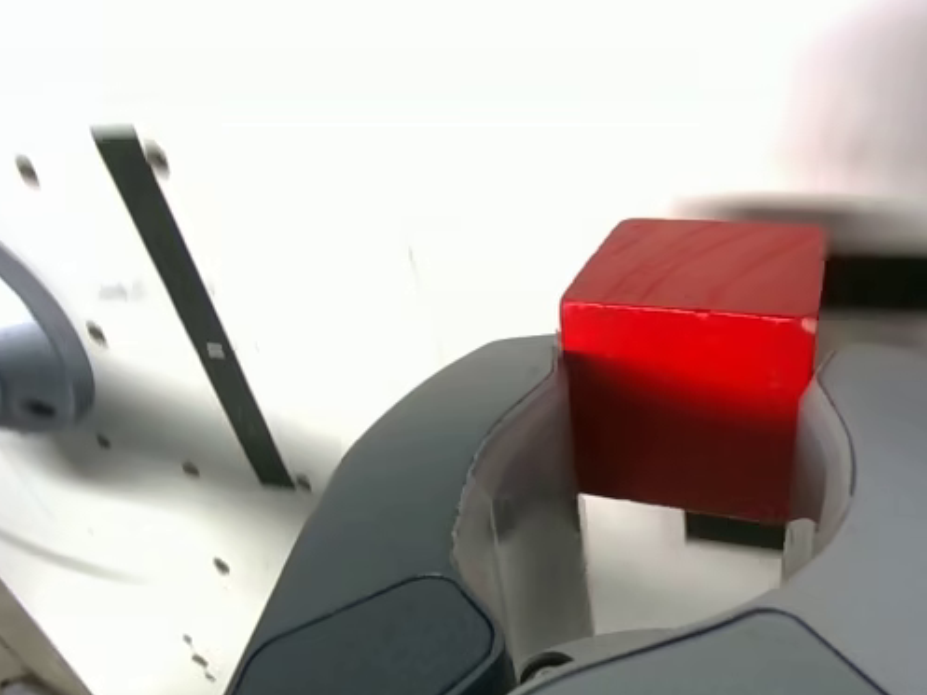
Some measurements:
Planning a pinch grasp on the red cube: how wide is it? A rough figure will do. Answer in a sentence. Side to side, the width of the red cube is about 4cm.
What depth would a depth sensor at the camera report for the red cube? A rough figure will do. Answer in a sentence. Seen from the camera, the red cube lies at a depth of 11cm.
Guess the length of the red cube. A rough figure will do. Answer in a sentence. The span of the red cube along its longest direction is 5cm.
